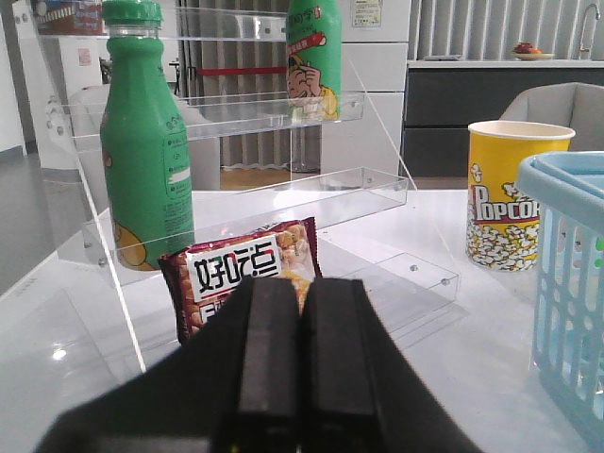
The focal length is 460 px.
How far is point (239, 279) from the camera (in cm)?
36.6
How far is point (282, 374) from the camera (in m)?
0.079
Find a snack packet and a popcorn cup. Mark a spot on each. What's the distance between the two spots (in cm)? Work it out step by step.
Snack packet: pixel (202, 273), depth ~ 34.9 cm
Popcorn cup: pixel (502, 214), depth ~ 57.0 cm
Offset across the image ~ 32.3 cm
Depth offset = 57.0 - 34.9 = 22.1 cm
Straight-line distance = sqrt(offset across the image**2 + depth offset**2) = sqrt(32.3**2 + 22.1**2) = 39.1 cm
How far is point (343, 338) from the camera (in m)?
0.087
